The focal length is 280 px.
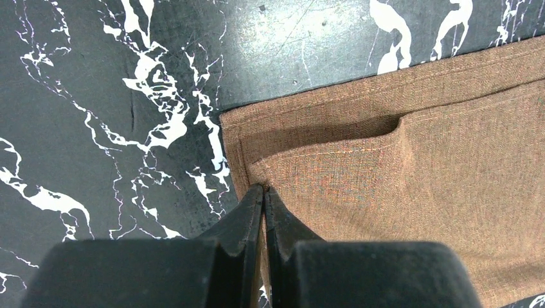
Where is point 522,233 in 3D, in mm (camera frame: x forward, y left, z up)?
(242, -226, -68)

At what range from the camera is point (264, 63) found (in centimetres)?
15.3

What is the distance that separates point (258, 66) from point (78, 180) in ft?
0.403

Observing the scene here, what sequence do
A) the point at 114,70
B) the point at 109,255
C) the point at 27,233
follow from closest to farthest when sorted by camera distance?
the point at 109,255
the point at 114,70
the point at 27,233

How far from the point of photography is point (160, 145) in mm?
160

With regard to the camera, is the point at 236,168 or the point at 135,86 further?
the point at 236,168

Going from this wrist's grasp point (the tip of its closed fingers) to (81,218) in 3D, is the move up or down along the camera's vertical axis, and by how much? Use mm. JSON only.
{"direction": "down", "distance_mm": 20}

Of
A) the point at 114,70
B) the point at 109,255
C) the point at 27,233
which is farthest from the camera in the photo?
the point at 27,233

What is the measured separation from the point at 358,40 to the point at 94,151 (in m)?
0.162

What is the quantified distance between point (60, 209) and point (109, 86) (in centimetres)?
8.3

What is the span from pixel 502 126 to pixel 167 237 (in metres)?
0.246

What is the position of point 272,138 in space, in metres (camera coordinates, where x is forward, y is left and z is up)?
(0.169, -0.003, 0.011)

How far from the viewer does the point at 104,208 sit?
0.170 meters

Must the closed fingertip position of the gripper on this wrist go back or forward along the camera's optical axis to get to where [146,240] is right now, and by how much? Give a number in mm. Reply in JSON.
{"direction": "back", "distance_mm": 116}

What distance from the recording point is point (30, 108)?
14.0 cm

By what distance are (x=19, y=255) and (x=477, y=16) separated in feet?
1.036

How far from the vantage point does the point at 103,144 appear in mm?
154

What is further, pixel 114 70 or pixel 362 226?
pixel 362 226

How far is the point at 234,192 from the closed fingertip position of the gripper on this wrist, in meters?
0.038

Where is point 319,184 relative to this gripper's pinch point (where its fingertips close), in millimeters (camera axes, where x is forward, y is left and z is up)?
(21, -34, 1)

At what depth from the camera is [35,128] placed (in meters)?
0.145

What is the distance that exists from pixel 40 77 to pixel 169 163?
0.076 meters

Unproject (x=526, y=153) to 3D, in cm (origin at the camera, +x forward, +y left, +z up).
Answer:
(20.9, -19.7, 0.3)

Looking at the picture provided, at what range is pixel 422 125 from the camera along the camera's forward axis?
18.2 centimetres

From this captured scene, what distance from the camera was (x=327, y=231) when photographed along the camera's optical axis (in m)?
0.193

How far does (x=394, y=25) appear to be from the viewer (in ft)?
0.514

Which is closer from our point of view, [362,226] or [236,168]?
[236,168]
